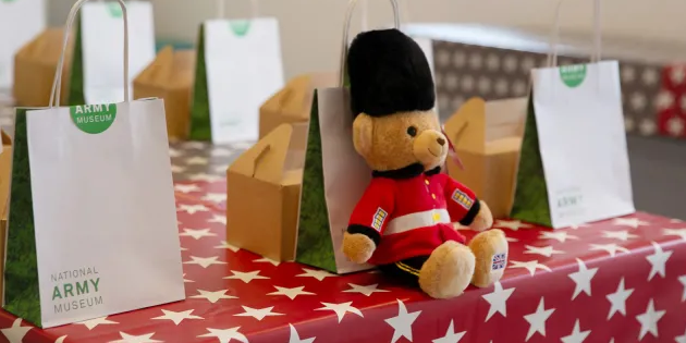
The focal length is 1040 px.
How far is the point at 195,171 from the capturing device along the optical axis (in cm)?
192

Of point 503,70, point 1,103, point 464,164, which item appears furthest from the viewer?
point 503,70

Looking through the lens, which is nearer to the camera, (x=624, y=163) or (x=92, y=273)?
(x=92, y=273)

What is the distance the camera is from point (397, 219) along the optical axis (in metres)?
1.27

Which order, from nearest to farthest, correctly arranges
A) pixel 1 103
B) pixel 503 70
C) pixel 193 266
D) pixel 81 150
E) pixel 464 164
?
1. pixel 81 150
2. pixel 193 266
3. pixel 464 164
4. pixel 1 103
5. pixel 503 70

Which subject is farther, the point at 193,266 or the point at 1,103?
the point at 1,103

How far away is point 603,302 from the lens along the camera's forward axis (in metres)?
1.42

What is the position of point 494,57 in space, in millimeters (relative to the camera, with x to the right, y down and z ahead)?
(439, -330, 3002)

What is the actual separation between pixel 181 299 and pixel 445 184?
39 centimetres

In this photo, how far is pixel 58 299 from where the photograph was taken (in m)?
1.08

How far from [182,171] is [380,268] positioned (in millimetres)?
696

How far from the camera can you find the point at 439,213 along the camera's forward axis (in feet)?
4.21

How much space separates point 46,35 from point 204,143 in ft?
1.86

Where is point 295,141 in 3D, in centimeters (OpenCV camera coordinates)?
(-7, -4, 144)

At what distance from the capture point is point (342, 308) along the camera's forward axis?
1163mm

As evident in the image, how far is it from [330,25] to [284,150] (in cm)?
287

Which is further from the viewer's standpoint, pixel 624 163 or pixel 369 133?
pixel 624 163

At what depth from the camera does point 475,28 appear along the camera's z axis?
3542mm

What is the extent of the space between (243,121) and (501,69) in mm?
1051

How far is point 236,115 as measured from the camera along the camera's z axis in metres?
2.19

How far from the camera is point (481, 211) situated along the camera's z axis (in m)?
1.39

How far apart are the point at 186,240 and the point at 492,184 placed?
0.50 m

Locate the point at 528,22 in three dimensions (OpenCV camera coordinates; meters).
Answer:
(0.66, -0.53, 3.67)
